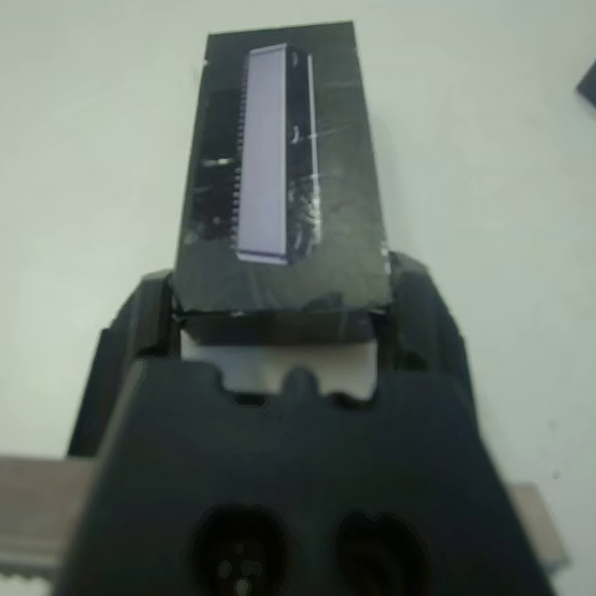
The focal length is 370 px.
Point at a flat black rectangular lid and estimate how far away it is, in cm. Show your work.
Location: (279, 236)
Endpoints: (189, 180), (374, 164)
Span in the image = sqrt((374 - 189)^2 + (180 - 164)^2) = 186 px
Real span: about 5.2 cm
Distance from the camera = focal length * real span / span in the image = 370 * 5.2 / 186 = 10.3 cm
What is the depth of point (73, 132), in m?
0.171
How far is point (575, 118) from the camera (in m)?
0.159
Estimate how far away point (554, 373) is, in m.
0.109
